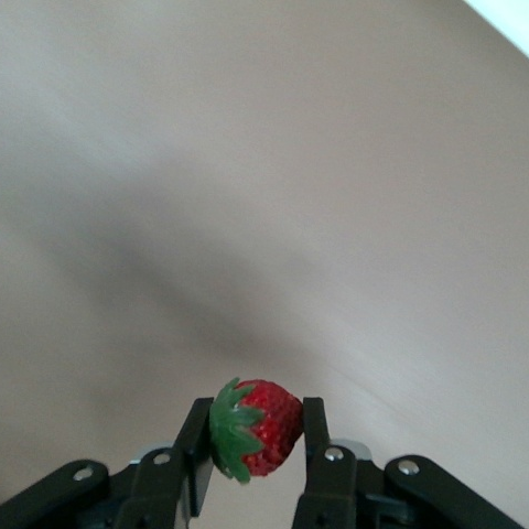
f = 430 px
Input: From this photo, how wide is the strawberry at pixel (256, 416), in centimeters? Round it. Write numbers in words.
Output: three centimetres
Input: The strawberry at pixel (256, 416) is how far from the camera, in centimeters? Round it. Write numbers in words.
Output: fourteen centimetres
